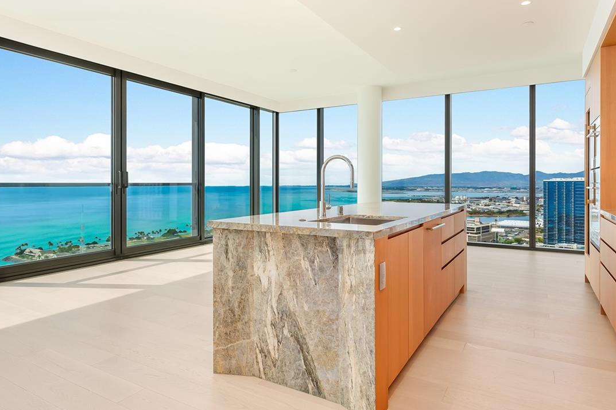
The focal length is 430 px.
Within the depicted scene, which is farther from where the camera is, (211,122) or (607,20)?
(211,122)

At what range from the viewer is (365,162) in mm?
7186

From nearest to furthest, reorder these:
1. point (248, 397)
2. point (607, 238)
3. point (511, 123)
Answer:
point (248, 397)
point (607, 238)
point (511, 123)

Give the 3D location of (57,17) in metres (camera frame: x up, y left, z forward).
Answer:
(1.88, 2.51, 3.91)

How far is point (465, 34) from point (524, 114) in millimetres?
2538

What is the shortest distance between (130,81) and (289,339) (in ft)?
15.2

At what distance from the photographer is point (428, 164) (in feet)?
23.8

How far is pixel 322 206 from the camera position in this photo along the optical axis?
2.76 metres

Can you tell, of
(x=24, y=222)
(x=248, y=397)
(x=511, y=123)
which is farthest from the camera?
(x=511, y=123)

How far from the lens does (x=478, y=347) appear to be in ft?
9.34

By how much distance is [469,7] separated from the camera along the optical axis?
3.82 m

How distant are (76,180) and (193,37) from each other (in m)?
2.23

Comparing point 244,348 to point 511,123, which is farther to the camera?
point 511,123

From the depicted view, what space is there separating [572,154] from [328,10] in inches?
175

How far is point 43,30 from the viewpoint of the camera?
4218 mm

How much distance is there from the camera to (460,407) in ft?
6.90

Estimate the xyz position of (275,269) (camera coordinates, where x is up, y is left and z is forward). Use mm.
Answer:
(-319, 171, 2173)

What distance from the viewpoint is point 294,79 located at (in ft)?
21.9

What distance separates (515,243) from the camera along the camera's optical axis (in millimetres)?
6720

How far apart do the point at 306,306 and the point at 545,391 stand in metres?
1.24

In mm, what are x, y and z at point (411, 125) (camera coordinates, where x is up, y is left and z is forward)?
(1342, -1692, 7309)

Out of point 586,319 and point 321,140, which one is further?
point 321,140

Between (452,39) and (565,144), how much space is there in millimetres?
2728
